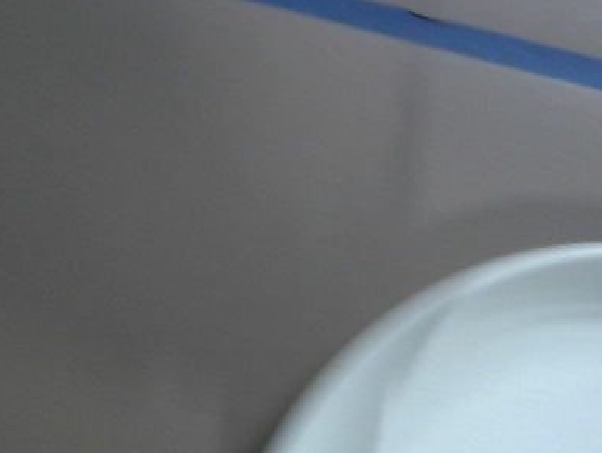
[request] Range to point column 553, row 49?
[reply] 22.8 cm
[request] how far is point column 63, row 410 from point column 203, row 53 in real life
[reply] 11.7 cm
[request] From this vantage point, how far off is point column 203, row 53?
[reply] 23.2 cm
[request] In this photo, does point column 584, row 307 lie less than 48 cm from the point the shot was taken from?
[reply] Yes
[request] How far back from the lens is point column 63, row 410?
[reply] 22.7 cm
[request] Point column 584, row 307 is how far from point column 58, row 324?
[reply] 16.0 cm
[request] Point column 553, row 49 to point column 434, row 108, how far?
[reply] 4.3 cm
